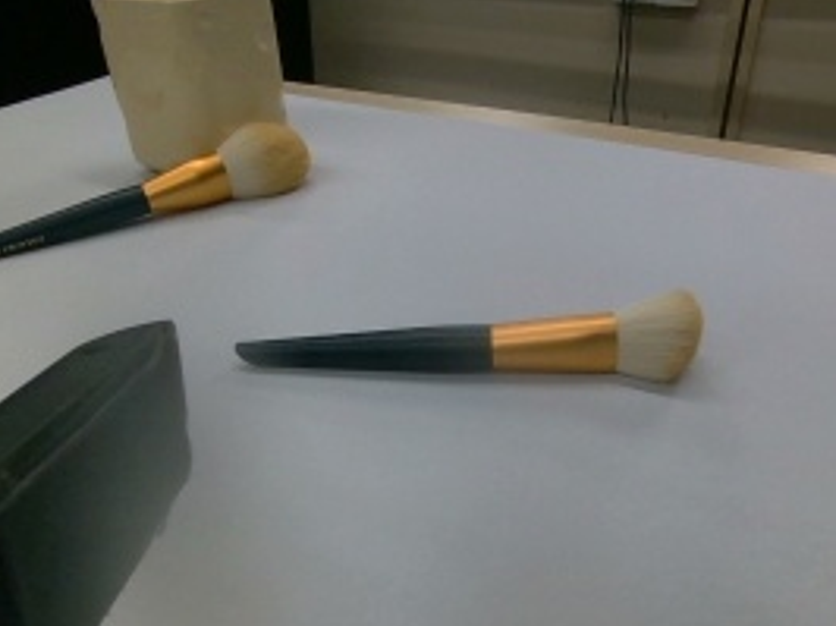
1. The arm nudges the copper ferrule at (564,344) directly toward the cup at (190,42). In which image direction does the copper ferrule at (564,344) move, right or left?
left
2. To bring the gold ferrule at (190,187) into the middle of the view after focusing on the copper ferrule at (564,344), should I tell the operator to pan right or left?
left
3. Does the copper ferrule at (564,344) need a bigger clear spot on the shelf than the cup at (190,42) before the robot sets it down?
no
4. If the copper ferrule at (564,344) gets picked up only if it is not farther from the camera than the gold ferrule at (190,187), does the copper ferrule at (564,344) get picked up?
yes
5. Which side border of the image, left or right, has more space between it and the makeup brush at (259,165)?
right
